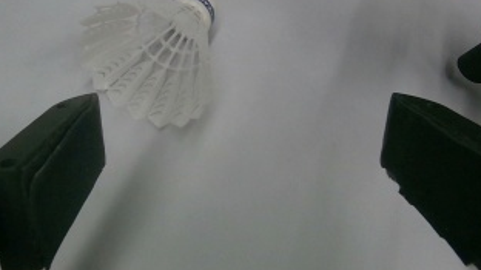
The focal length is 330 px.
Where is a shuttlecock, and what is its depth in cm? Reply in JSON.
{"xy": [153, 62], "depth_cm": 18.4}
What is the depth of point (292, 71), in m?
0.209
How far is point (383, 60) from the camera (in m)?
0.237
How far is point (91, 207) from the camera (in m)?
0.140
